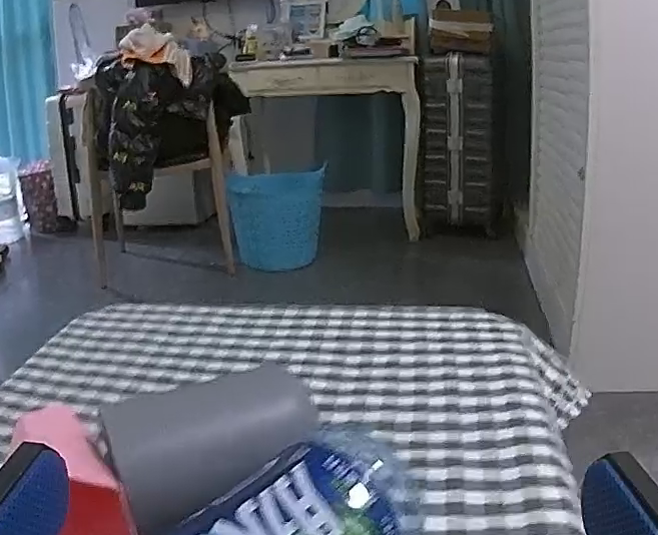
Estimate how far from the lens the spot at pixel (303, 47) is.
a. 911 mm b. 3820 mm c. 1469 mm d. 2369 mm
d. 2369 mm
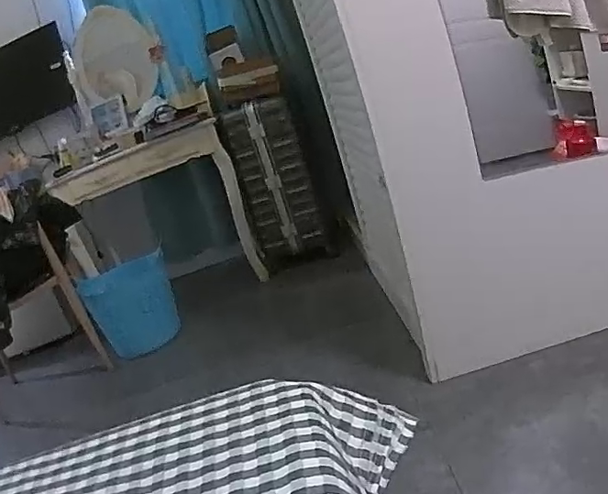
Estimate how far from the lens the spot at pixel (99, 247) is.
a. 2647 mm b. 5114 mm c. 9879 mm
a. 2647 mm
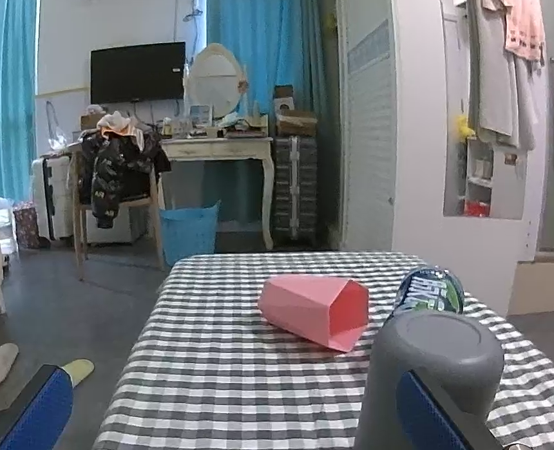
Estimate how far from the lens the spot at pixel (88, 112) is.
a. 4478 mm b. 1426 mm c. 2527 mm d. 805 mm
c. 2527 mm
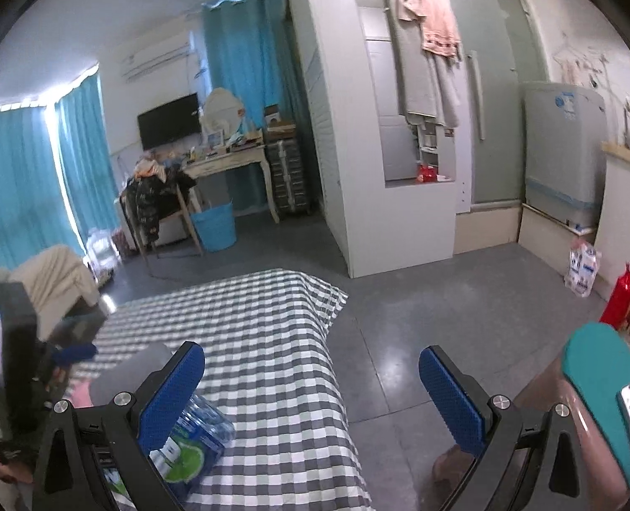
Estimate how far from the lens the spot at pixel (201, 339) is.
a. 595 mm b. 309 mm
b. 309 mm
